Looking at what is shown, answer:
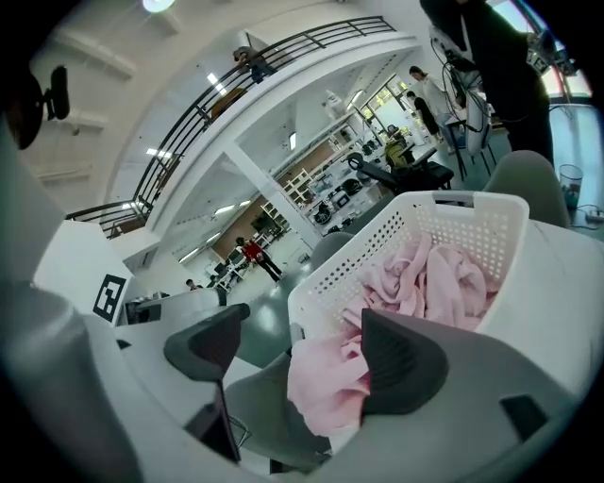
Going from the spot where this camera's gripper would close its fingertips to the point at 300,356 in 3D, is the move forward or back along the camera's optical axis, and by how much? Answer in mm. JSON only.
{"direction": "forward", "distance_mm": 53}

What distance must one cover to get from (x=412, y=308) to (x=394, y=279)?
0.073 metres

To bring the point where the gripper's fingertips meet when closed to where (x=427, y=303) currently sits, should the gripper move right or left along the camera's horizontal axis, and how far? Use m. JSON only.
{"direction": "right", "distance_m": 0.221}

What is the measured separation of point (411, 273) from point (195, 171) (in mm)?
2978

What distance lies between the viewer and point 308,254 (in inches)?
116.06

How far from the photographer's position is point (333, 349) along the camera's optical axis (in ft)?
0.614

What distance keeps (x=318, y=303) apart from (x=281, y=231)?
16.926 ft

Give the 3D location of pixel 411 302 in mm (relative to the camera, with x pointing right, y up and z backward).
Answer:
(194, -111, -201)

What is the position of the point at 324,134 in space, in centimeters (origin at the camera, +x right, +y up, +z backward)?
(40.9, 180.2, -212.0)

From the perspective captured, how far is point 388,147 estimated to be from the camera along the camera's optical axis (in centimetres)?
149.3

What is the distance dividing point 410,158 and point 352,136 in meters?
1.231

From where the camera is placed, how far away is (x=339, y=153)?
208.6 cm

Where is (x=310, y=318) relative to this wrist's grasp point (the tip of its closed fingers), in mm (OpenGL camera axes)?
(27, -100, -146)

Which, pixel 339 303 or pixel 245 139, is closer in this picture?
pixel 339 303

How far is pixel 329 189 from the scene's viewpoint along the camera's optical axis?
232.9 cm

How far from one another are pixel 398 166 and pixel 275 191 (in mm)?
1746

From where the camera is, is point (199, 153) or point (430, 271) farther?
point (199, 153)

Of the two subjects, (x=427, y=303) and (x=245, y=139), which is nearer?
(x=427, y=303)

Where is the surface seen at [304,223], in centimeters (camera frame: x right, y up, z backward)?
(6.6, 26.8, -239.9)

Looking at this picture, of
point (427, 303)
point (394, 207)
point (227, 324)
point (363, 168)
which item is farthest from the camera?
point (363, 168)

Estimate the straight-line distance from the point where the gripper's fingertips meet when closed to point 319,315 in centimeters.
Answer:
21.1

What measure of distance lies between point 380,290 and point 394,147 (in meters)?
1.977

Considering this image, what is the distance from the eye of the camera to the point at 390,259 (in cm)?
26.8

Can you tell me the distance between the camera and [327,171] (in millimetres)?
2254

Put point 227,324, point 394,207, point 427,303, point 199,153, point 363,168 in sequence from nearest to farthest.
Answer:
1. point 227,324
2. point 427,303
3. point 394,207
4. point 363,168
5. point 199,153

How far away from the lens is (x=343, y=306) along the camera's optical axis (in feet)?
1.016

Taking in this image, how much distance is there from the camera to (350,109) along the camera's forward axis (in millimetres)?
1912
